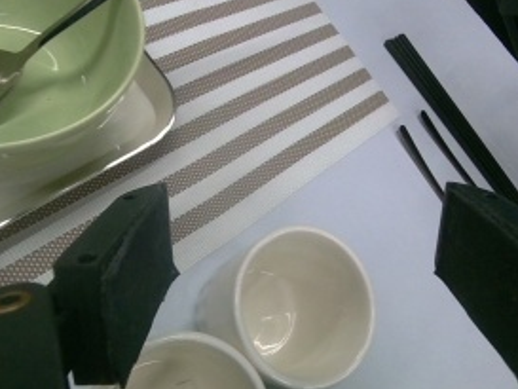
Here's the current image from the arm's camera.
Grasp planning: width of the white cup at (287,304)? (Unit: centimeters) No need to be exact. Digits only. 6
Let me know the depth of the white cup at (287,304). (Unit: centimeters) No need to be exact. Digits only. 22
